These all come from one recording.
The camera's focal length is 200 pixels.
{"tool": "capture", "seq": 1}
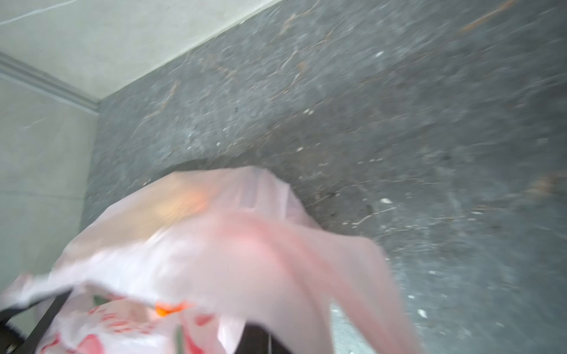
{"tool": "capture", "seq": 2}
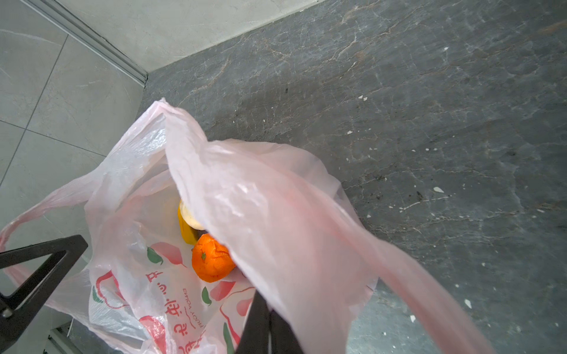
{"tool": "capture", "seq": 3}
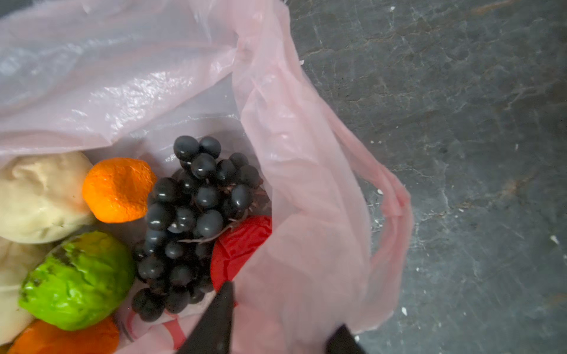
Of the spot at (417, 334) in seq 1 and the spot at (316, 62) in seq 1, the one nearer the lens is the spot at (417, 334) in seq 1.
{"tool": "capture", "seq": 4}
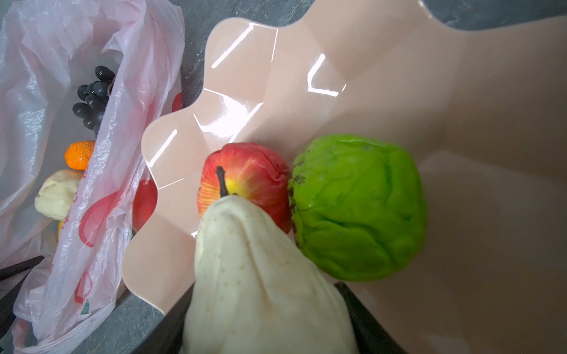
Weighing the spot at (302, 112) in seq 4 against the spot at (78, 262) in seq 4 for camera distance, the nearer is the spot at (302, 112) in seq 4.
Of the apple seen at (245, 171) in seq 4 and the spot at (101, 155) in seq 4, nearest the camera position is the apple seen at (245, 171) in seq 4.
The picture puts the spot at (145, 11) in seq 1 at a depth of 39 cm.
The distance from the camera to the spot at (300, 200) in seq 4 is 10 cm.
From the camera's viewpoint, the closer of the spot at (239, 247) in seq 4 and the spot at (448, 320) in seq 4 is the spot at (239, 247) in seq 4.
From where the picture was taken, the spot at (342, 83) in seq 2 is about 31 cm away.
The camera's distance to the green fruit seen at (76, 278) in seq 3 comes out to 14 cm.
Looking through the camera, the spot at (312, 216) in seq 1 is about 26 cm away.
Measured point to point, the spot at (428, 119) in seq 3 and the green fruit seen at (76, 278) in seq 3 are 32 cm apart.
